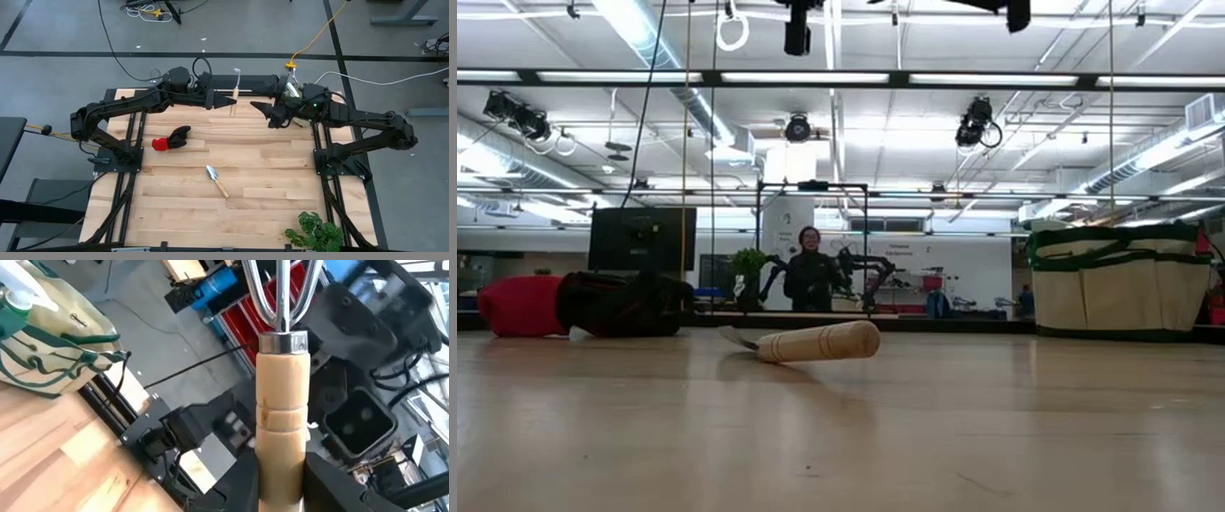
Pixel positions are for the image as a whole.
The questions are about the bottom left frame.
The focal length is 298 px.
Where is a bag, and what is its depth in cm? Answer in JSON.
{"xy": [30, 331], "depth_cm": 36.7}
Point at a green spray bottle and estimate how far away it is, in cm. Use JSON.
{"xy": [4, 275], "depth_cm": 34.0}
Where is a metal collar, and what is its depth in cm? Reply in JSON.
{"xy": [281, 341], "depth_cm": 8.9}
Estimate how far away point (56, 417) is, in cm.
49.3
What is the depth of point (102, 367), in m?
0.49
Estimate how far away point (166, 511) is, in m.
0.62
